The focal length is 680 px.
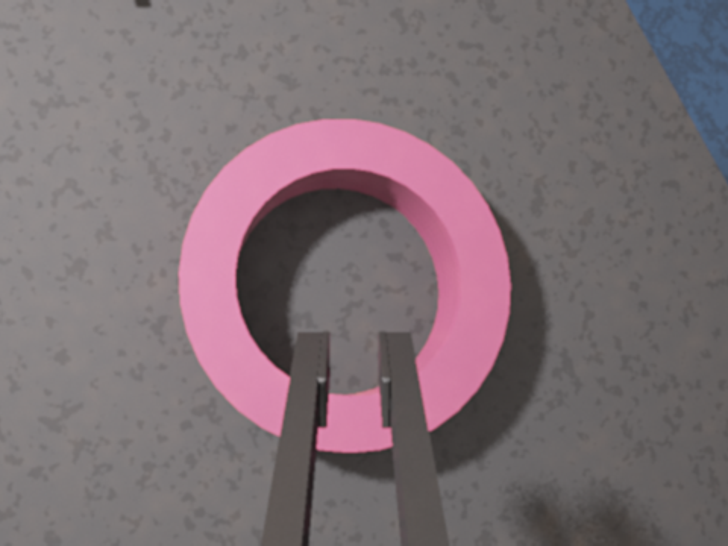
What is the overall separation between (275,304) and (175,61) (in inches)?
3.83

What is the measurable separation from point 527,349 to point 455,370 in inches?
1.76

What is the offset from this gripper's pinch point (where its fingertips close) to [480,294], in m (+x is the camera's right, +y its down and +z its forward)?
(0.041, -0.011, 0.079)

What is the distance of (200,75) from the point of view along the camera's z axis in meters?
0.251

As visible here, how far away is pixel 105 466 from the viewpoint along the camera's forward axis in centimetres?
22.2

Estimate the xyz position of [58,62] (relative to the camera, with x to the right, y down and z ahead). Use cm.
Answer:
(-11.0, -7.5, 24.0)

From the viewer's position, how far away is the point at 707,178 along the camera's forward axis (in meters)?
0.289

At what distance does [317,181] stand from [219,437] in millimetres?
95

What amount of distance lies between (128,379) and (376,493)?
3.71 inches

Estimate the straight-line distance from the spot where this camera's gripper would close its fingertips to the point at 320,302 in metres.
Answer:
0.093

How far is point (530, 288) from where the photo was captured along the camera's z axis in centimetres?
26.4

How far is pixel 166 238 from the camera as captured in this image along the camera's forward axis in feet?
0.781

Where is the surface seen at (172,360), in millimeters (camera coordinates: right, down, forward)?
(-66, 30, 232)

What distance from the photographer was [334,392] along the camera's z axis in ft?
0.793

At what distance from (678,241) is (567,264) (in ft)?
0.163

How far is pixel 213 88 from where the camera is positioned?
25.1cm

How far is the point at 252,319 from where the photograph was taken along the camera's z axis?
24.0cm

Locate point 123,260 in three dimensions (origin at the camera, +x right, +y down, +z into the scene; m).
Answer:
(-0.083, -0.004, 0.234)

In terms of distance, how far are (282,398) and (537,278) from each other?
0.112 m

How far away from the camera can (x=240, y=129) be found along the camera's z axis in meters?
0.250
